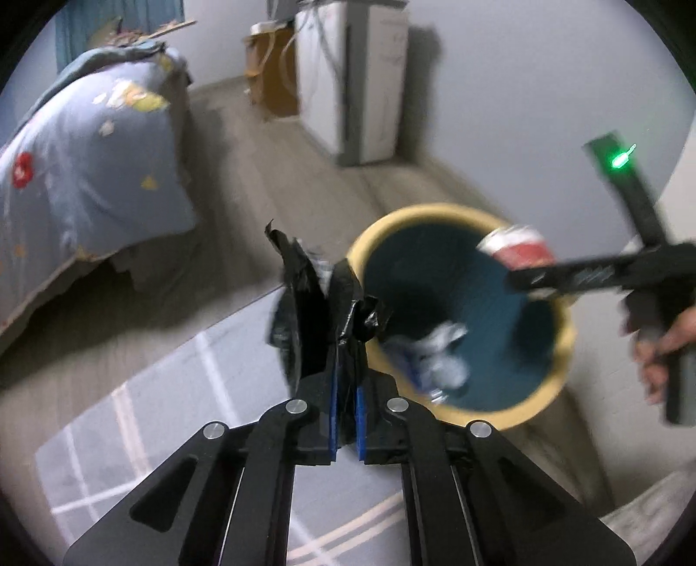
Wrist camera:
Query: Let me know the depth of the spot at pixel (252, 492).
Result: Roughly 4.4 cm
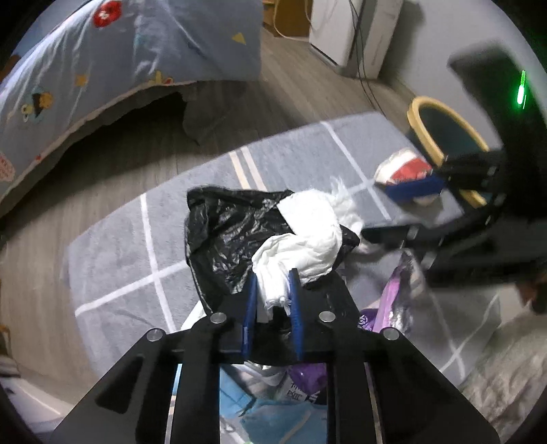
Query: Let me know the depth of the spot at pixel (199, 105).
Result: Roughly 47.6 cm
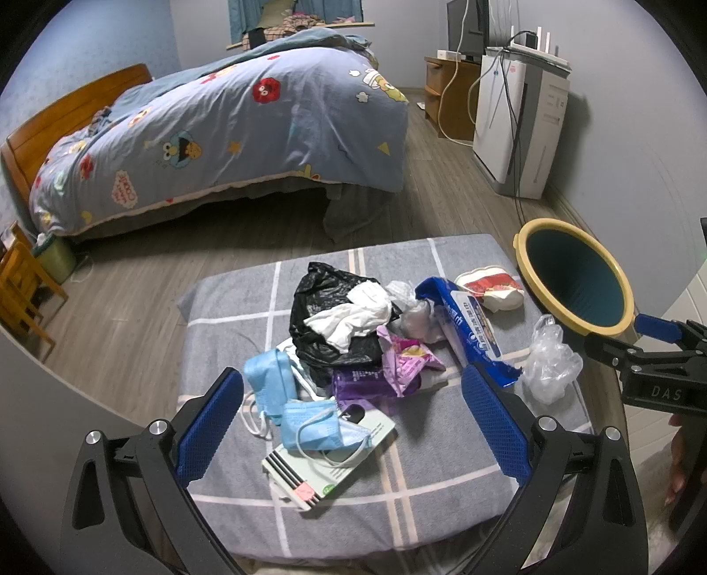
Query: Let me know the depth of the spot at pixel (163, 101).
Result: Roughly 55.9 cm
